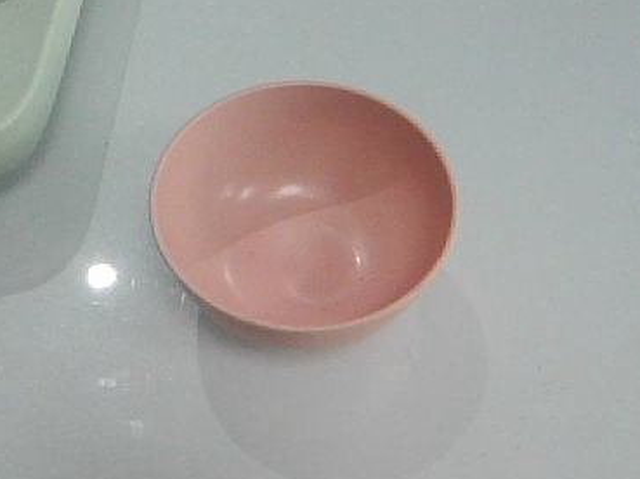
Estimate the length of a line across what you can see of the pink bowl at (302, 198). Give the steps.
Real size ≈ 13.5 cm
Edge pixels: (151, 208), (453, 208)
Size in the image = 453 − 151 = 302 px
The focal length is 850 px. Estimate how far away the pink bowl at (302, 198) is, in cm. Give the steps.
Depth = focal length × real size ÷ size in the image = 850 × 13.5 ÷ 302 = 38.0 cm
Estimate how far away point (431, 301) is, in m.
0.421
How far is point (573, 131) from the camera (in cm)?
47.4
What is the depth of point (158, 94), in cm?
48.0
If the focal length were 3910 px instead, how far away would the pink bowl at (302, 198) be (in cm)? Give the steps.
Depth = focal length × real size ÷ size in the image = 3910 × 13.5 ÷ 302 = 174.8 cm
